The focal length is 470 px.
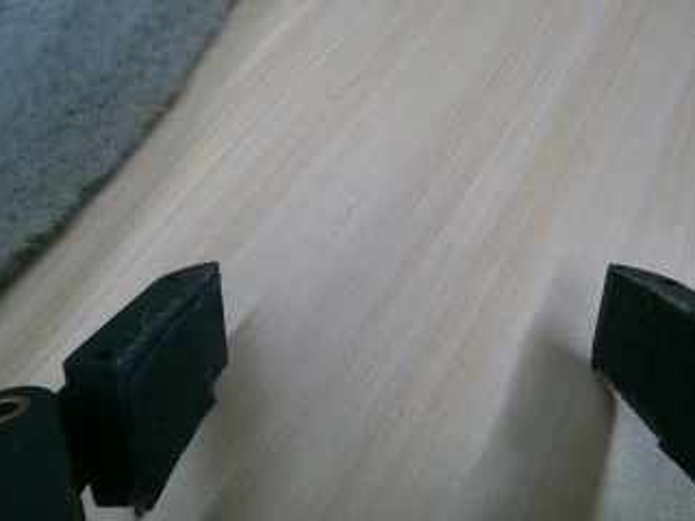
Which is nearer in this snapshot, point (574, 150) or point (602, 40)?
point (574, 150)

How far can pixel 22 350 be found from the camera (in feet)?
0.353

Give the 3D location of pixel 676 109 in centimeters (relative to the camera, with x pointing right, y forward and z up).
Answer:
(9.9, 13.7, 4.6)

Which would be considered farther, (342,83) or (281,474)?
(342,83)

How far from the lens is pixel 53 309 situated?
0.368ft

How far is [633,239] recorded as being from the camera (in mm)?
116

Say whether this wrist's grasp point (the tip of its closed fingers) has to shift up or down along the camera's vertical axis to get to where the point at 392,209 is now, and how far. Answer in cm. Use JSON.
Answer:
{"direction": "up", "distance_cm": 2.1}

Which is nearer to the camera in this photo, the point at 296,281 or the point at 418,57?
the point at 296,281

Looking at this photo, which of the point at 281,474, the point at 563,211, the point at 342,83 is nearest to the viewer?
the point at 281,474

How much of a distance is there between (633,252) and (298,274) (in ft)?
0.273

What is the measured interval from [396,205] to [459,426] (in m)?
0.057

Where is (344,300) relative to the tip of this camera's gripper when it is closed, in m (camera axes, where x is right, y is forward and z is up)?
(-0.016, -0.002, -0.002)

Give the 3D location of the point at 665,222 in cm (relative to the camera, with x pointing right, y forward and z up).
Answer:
(8.3, 11.8, 1.0)

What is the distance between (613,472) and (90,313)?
0.119 m

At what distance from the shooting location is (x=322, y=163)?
130 millimetres

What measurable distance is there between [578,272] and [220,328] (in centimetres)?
8.4

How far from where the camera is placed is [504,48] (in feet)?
0.494

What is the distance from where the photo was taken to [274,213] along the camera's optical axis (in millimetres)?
123

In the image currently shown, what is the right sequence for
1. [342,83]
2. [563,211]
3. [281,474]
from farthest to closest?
[342,83] → [563,211] → [281,474]

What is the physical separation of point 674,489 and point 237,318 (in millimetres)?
98

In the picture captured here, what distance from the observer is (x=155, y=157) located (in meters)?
0.132

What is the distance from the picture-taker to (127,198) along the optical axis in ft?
0.413

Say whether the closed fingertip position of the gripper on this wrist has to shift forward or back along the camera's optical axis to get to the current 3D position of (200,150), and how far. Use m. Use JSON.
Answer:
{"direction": "forward", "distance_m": 0.020}

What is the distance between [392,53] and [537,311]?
9.4 centimetres

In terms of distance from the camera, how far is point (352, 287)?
112 millimetres

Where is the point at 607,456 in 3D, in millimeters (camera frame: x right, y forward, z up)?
(53, 93, -40)

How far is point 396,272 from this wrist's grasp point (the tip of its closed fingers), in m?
0.006
